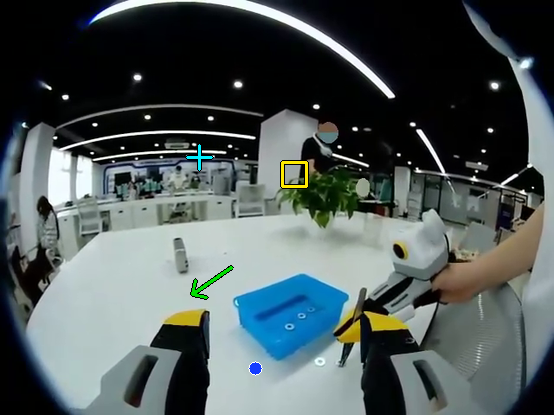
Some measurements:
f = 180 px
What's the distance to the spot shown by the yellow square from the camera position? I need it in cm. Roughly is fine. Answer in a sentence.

It's 315 cm away.

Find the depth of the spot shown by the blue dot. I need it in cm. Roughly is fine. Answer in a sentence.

Its depth is about 19 cm.

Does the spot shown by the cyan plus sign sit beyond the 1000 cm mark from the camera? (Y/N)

N

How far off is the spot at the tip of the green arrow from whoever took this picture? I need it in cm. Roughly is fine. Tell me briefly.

Approximately 34 cm.

